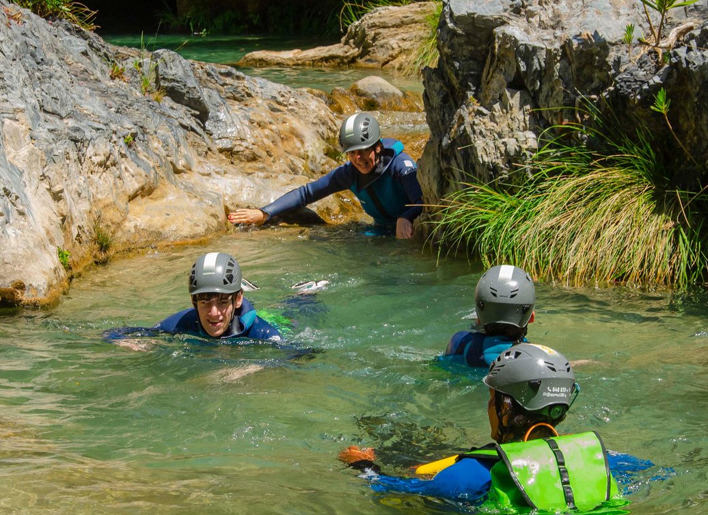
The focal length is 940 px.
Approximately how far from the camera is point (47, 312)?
6859mm

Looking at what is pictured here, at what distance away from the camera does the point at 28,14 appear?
962 centimetres

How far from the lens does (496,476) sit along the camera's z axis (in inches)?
143

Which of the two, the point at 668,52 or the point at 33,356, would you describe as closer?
the point at 33,356

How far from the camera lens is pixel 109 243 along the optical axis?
8.48 m

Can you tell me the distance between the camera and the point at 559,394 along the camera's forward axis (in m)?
3.83

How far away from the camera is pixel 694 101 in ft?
23.5

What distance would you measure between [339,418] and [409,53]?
39.2ft

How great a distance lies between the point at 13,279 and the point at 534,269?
13.0 feet

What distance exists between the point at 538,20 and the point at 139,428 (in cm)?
527

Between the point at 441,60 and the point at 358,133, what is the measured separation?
1141mm

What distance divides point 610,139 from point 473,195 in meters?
1.25

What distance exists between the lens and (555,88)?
26.3 feet

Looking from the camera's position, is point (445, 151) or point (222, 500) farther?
point (445, 151)

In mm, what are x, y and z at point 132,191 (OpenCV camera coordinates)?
(-2128, -631, 8998)

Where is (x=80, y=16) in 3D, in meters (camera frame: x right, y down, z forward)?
(-3.70, -3.27, 12.61)

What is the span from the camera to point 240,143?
10.7 m

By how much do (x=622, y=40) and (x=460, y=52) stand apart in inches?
61.3

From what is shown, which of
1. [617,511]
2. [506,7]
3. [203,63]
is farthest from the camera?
[203,63]

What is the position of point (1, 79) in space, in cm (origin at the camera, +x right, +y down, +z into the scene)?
(-315, -158, 828)

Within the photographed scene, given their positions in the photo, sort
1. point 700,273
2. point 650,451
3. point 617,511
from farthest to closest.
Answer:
point 700,273 > point 650,451 > point 617,511

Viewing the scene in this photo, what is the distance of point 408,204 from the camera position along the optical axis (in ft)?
28.0
